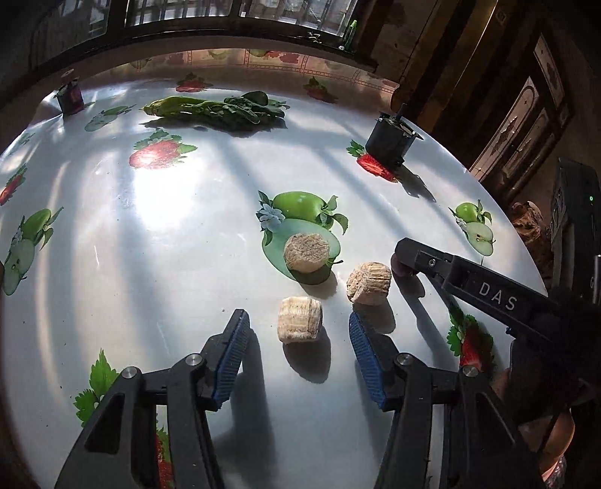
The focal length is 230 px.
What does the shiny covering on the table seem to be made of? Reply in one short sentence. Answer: It seems to be made of smooth plastic or vinyl.
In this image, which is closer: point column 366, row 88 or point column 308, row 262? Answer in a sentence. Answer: When point column 366, row 88 and point column 308, row 262 are compared by distance to the camera, the closer is point column 308, row 262.
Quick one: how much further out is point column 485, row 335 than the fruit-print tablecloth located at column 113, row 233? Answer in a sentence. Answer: The front-to-back separation from the fruit-print tablecloth located at column 113, row 233 back to point column 485, row 335 is 3.5 cm.
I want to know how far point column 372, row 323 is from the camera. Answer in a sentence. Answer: From where the picture was taken, point column 372, row 323 is about 14.3 cm away.
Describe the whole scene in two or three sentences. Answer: A gripper with two dark fingers reaches over a sunlit table with a pale covering printed with fruit. Three short, beige, roughly cylindrical chunks sit near the fingers, and a bunch of leafy greens lies toward the far side. Behind the table are windows, and dark, decorated woodwork stands to the right.
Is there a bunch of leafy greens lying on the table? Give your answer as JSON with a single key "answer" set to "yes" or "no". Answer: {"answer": "yes"}
